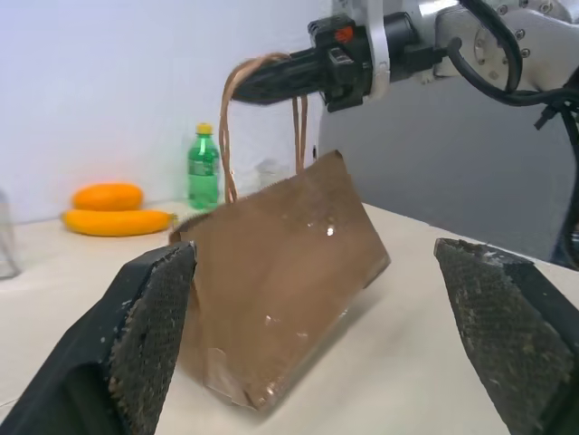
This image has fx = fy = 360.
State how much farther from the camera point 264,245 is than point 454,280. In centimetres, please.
Seen from the camera, point 264,245 lies further off than point 454,280 by about 19.4cm.
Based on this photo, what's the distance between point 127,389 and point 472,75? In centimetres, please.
The actual distance between point 127,389 and point 472,75 is close to 26.7cm.
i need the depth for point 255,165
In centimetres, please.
As far as I can tell, point 255,165 is 85.0cm from the camera.
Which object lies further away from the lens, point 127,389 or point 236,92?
Of point 127,389 and point 236,92, the more remote from the camera is point 236,92.
